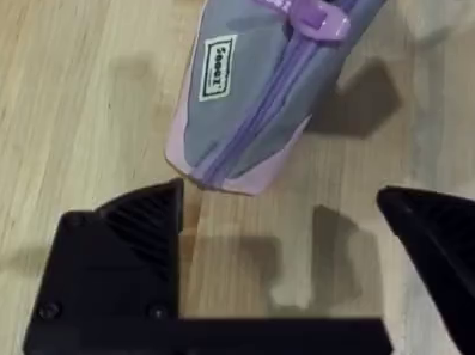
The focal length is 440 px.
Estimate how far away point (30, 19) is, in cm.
31.5
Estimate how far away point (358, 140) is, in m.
0.304
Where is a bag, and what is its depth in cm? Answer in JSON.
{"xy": [266, 68], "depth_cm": 22.3}
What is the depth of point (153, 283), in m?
0.136
